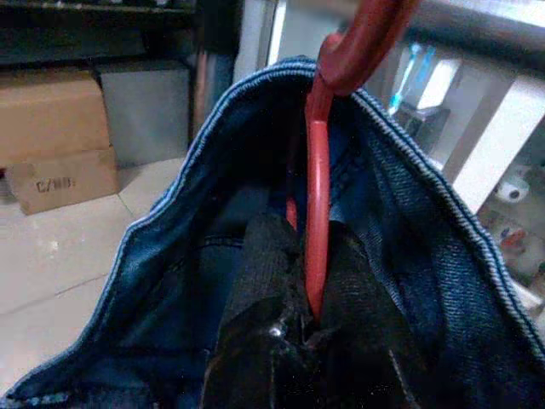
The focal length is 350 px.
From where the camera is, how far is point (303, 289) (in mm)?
64

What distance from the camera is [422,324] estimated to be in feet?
0.304

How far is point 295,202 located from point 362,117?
4.8 cm

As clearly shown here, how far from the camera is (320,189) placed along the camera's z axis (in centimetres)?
7.0

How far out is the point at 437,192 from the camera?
3.01 inches

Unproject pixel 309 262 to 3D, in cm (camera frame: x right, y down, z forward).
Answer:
(0.7, 1.2, 6.7)

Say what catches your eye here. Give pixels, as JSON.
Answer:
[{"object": "red hanger", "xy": [316, 195]}]

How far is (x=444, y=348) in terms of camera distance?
0.087 meters

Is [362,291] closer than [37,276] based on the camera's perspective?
Yes

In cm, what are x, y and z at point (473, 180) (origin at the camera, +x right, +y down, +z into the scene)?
(35.0, -3.4, 61.1)

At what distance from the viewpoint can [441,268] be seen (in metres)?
0.084

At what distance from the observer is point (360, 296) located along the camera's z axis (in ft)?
0.199

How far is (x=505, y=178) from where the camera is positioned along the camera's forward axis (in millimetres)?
625

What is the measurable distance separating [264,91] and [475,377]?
0.276ft

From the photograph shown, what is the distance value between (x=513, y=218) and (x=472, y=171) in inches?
5.48

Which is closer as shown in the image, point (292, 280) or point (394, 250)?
point (292, 280)

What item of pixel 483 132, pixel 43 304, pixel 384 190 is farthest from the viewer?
pixel 43 304
